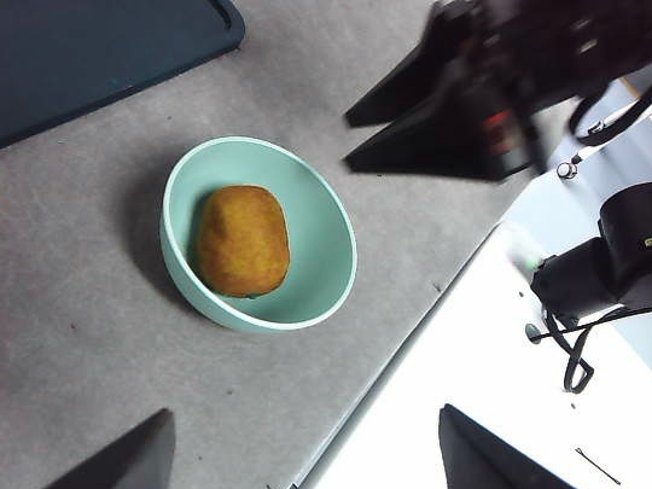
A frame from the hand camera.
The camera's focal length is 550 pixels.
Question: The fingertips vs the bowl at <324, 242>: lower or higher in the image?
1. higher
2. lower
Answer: 2.

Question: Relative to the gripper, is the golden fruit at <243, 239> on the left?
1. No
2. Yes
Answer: 2.

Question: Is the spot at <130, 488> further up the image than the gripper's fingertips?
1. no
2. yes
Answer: 1.

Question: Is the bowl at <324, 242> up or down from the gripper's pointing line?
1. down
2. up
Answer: 1.

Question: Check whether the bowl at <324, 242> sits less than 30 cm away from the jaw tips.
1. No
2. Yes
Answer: 2.

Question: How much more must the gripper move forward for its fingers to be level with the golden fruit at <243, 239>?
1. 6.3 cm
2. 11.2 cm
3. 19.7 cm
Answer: 3.

